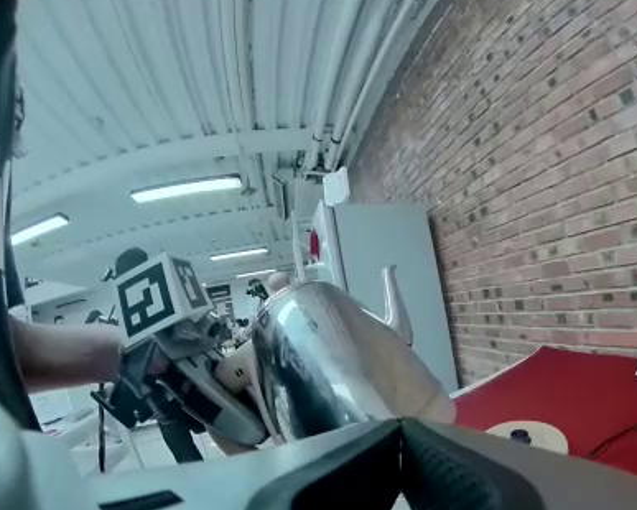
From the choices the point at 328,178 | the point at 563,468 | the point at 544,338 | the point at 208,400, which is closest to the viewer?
the point at 563,468

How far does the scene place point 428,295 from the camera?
1.132 metres

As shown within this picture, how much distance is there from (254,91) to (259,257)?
271.7cm

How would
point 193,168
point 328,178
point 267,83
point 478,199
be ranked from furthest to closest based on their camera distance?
point 193,168, point 267,83, point 328,178, point 478,199

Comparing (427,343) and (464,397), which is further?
(427,343)

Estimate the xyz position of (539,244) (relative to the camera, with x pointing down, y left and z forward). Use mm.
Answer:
(-67, -721, 623)

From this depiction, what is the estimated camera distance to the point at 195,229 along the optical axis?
14.446ft

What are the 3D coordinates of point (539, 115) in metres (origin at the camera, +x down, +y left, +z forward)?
(-0.507, -0.669, 0.573)

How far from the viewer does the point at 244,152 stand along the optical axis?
2.644 m

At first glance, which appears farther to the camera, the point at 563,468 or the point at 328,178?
the point at 328,178

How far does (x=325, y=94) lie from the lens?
172.3cm

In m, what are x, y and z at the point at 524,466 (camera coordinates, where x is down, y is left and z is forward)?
(0.065, -0.059, 0.041)

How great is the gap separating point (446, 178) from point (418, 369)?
3.905ft

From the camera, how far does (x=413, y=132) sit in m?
1.392

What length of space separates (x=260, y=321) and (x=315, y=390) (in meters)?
0.088

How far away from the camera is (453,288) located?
1131 mm

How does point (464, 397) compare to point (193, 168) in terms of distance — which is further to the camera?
point (193, 168)

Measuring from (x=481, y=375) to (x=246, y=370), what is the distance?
3.912 ft

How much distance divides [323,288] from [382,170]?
1.881m

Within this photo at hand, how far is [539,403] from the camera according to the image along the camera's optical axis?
12.76 inches

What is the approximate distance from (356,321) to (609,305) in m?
0.771

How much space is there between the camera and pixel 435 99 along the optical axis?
1136mm

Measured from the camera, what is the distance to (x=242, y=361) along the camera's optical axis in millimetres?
233
